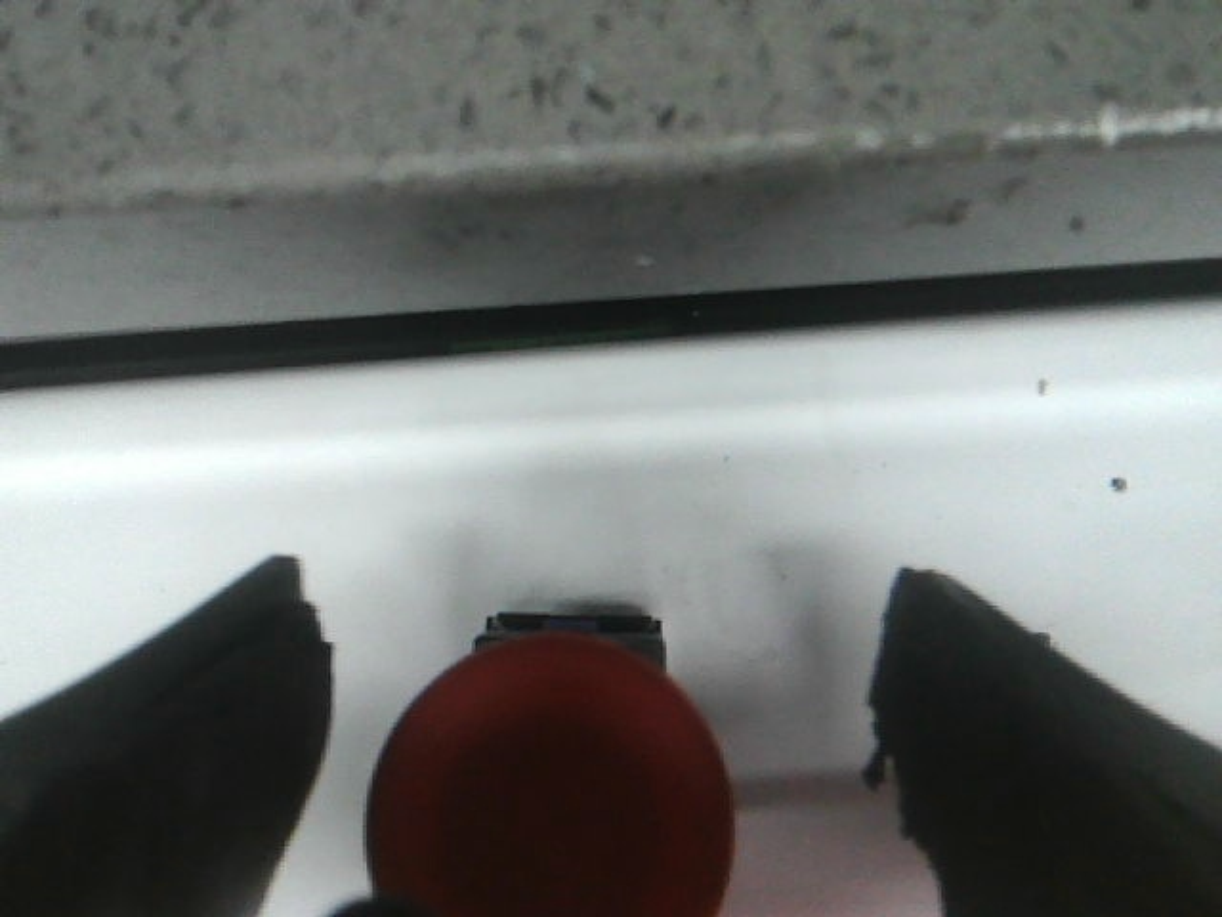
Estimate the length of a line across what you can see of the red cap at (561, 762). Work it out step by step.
Actual span ≈ 3.7 cm
Endpoints: (379, 762), (722, 762)
Apparent span = 722 − 379 = 343 px
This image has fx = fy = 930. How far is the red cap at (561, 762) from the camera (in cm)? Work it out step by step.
Distance = focal length × actual span / apparent span = 930 × 3.7 / 343 = 10.0 cm
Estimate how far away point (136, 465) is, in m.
0.18
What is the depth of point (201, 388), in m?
0.18
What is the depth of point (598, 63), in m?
0.09
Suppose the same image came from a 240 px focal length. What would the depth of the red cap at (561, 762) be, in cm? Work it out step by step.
Distance = focal length × actual span / apparent span = 240 × 3.7 / 343 = 2.6 cm
